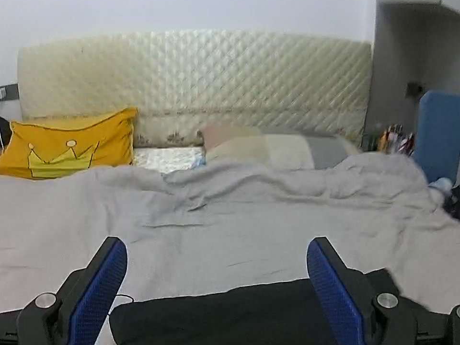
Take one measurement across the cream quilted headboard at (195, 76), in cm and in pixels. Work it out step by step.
Real size ≈ 51.6 cm
Edges: (194, 30), (197, 144)
Size in the image = √((197 - 194)² + (144 - 30)²) = 114 px
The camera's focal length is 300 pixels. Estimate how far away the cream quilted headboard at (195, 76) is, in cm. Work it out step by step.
Distance from the camera = focal length × real size / size in the image = 300 × 51.6 / 114 = 135.8 cm
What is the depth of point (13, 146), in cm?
106.7
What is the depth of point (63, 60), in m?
1.163
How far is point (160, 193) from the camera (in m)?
0.833
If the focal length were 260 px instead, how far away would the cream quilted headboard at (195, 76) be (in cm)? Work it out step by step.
Distance from the camera = focal length × real size / size in the image = 260 × 51.6 / 114 = 117.7 cm
